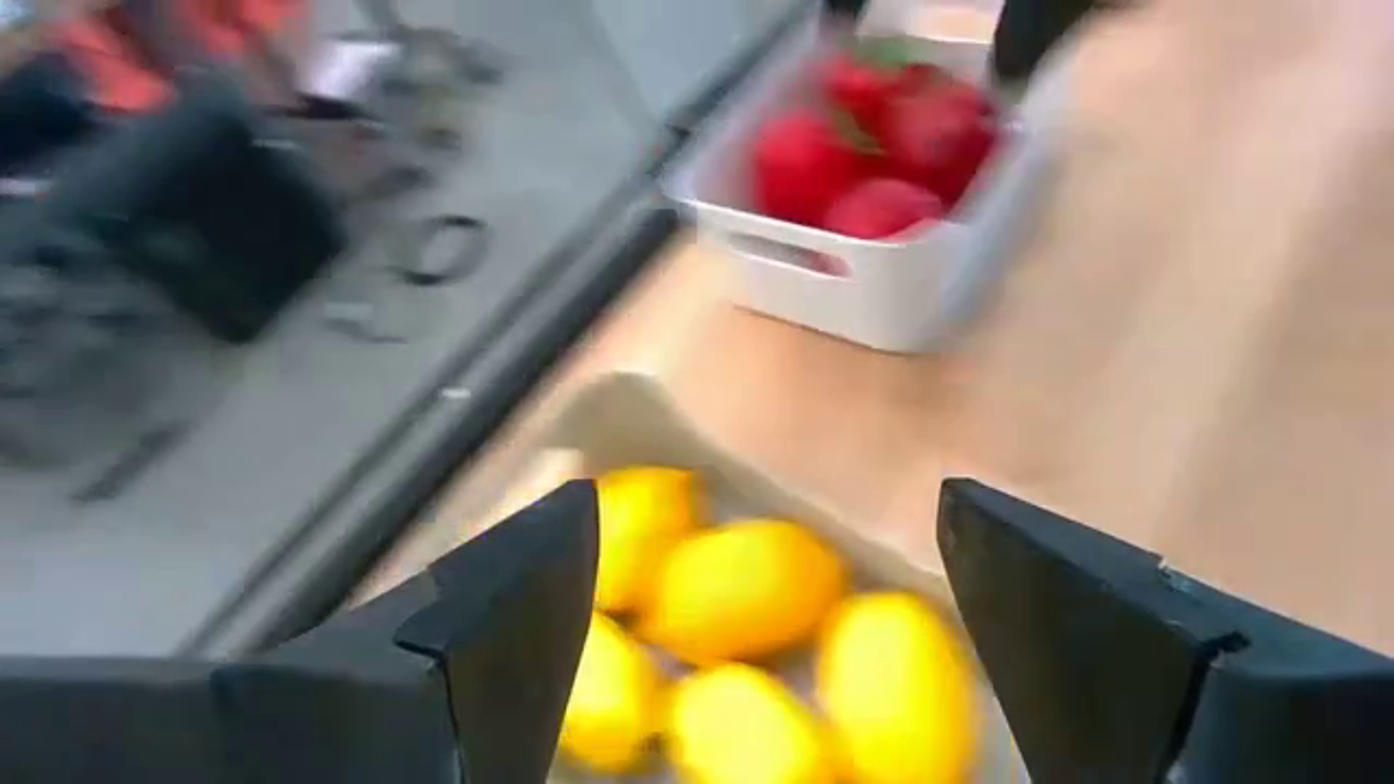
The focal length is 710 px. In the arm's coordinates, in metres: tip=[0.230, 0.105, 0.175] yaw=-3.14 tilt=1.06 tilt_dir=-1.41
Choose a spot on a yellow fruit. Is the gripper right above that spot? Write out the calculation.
Yellow fruit: at (898, 687)
Where the gripper would land: (863, 744)
Offset right in the picture ≈ 0.013 m
Offset up in the picture ≈ 0.015 m
Picture right, in the arm's axes = (cos(yaw), sin(yaw)) = (cos(-3.14), sin(-3.14)) = (-1.000, -0.002)
Picture up, in the arm's axes = (-sin(yaw), cos(yaw)) = (0.002, -1.000)
Move = offset right × picture right + offset up × picture up = 0.013 × (-1.000, -0.002) + 0.015 × (0.002, -1.000) = (-0.013, -0.015) m
New position = tip + move = (0.230, 0.105) + (-0.013, -0.015) = (0.217, 0.090) m
Distance to move = √((-0.013)² + (-0.015)²) = 0.01985 m
Lined up (within 0.02 m)? 0.01985 < 0.02, so yes
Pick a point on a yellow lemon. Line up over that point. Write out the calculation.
Yellow lemon: at (748, 739)
Where the gripper would land: (863, 744)
Offset right in the picture ≈ -0.038 m
Offset up in the picture ≈ 0.005 m
Picture right, in the arm's axes = (cos(yaw), sin(yaw)) = (cos(-3.14), sin(-3.14)) = (-1.000, -0.002)
Picture up, in the arm's axes = (-sin(yaw), cos(yaw)) = (0.002, -1.000)
Move = offset right × picture right + offset up × picture up = -0.038 × (-1.000, -0.002) + 0.005 × (0.002, -1.000) = (0.038, -0.005) m
New position = tip + move = (0.230, 0.105) + (0.038, -0.005) = (0.268, 0.100) m
Distance to move = √(0.038² + (-0.005)²) = 0.038 m
Lined up before moving (within 0.02 m)? 0.038 ≥ 0.02, so no
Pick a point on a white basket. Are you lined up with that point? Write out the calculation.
White basket: at (902, 292)
Where the gripper would land: (863, 744)
Offset right in the picture ≈ 0.043 m
Offset up in the picture ≈ 0.180 m
Picture right, in the arm's axes = (cos(yaw), sin(yaw)) = (cos(-3.14), sin(-3.14)) = (-1.000, -0.002)
Picture up, in the arm's axes = (-sin(yaw), cos(yaw)) = (0.002, -1.000)
Move = offset right × picture right + offset up × picture up = 0.043 × (-1.000, -0.002) + 0.180 × (0.002, -1.000) = (-0.043, -0.180) m
New position = tip + move = (0.230, 0.105) + (-0.043, -0.180) = (0.187, -0.075) m
Distance to move = √((-0.043)² + (-0.180)²) = 0.185 m
Lined up (within 0.02 m)? 0.185 ≥ 0.02, so no
